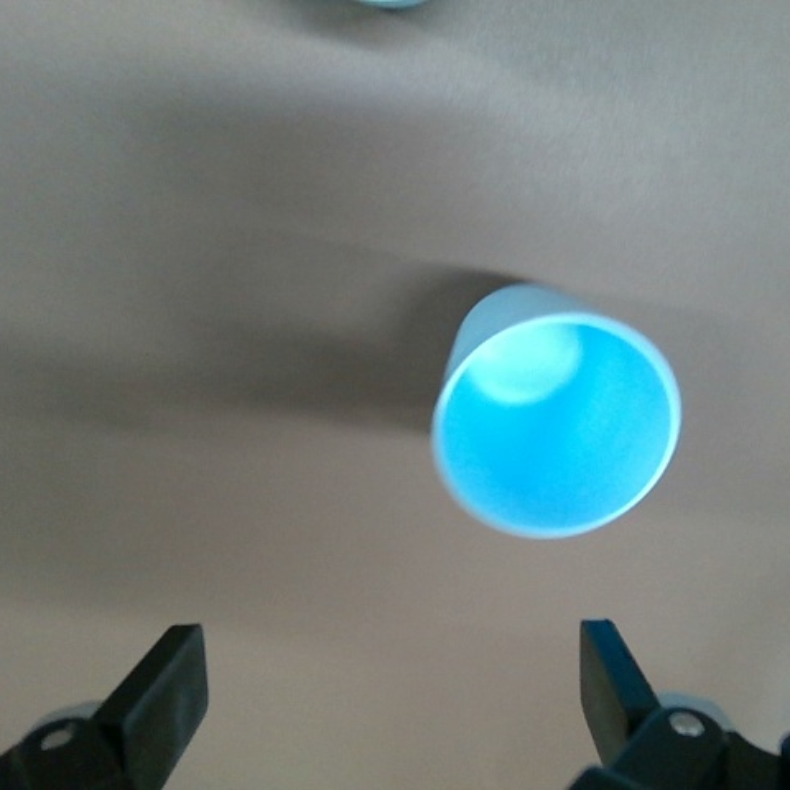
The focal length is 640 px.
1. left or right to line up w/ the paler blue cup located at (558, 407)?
right
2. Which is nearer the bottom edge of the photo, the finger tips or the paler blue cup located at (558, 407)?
the finger tips
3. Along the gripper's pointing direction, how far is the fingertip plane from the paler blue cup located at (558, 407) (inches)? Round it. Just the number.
4
